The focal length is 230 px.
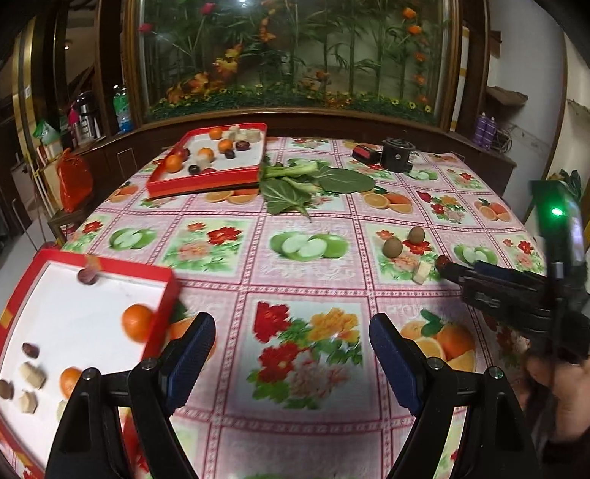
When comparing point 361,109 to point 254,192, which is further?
point 361,109

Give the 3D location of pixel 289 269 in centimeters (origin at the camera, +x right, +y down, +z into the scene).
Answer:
(-0.5, 3.0, 23.5)

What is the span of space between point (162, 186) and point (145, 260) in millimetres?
151

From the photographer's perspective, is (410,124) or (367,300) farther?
(410,124)

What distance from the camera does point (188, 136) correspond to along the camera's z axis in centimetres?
51.7

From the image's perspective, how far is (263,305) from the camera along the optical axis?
0.201m

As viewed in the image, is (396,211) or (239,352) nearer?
(239,352)

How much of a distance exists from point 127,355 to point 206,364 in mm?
76

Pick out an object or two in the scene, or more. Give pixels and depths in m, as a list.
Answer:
- red tray (160,326): 0.161 m

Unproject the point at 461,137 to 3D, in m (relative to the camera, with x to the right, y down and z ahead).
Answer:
(1.024, -0.645, 1.083)

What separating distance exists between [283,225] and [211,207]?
4.50 inches

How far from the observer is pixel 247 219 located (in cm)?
30.0

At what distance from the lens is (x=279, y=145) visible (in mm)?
512

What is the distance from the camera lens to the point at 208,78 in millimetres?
946

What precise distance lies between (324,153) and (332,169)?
0.354ft

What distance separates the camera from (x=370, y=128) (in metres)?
1.087

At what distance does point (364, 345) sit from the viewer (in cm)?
17.2

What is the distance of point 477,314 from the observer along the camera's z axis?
18.8 centimetres
